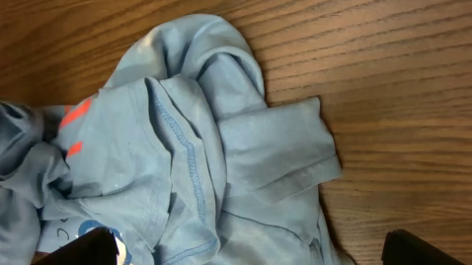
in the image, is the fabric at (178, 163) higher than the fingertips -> Yes.
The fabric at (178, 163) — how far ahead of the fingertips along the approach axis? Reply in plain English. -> That'd be 13.0 centimetres.
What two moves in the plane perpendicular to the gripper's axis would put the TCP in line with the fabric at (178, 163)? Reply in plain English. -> You'd move 5.2 centimetres to the left and 5.0 centimetres down.
